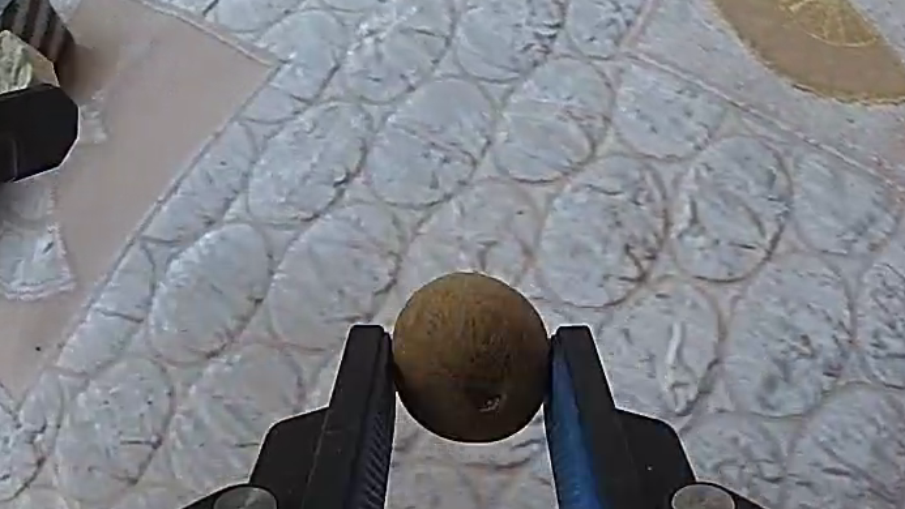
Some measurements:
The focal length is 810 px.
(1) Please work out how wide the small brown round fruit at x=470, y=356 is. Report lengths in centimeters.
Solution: 2.3
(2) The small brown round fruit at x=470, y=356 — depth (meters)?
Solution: 0.111
